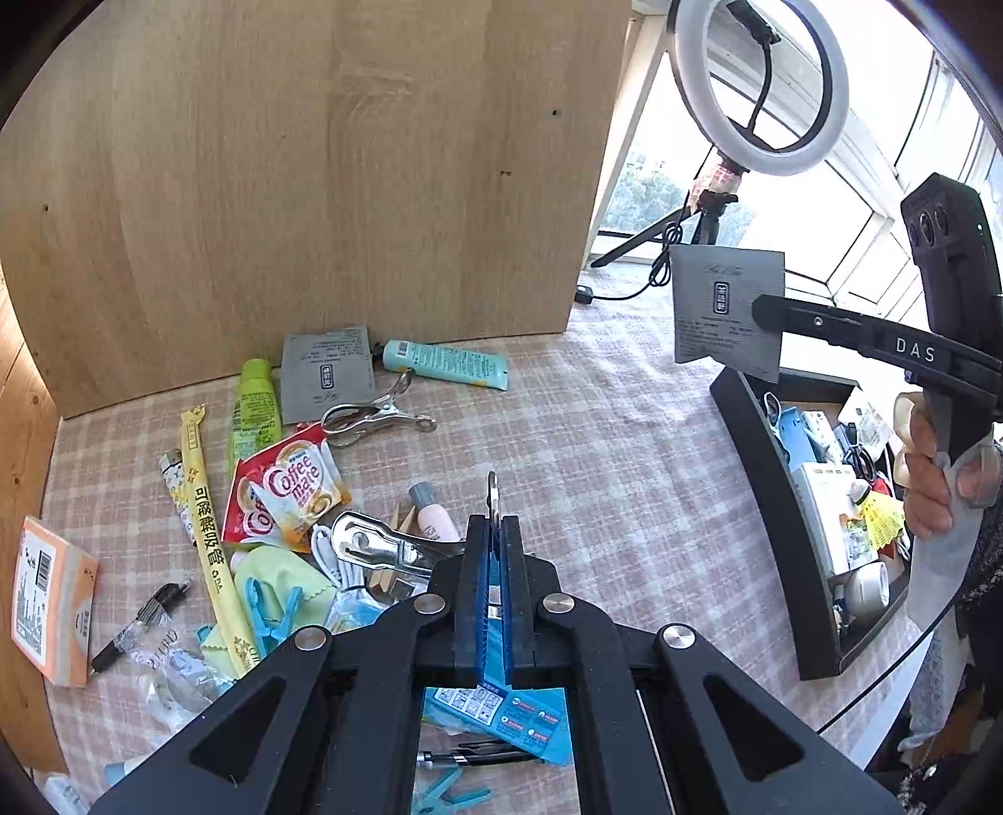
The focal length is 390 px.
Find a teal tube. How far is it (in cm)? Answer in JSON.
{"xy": [446, 364], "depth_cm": 30.7}
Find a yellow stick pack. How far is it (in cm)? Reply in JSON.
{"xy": [204, 513], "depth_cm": 19.4}
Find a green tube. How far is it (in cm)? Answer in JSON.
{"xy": [252, 406], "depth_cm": 24.5}
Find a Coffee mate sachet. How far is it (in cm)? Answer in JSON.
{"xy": [294, 490], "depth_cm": 21.3}
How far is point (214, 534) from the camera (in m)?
0.190
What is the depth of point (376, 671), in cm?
5.7
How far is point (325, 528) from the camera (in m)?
0.210
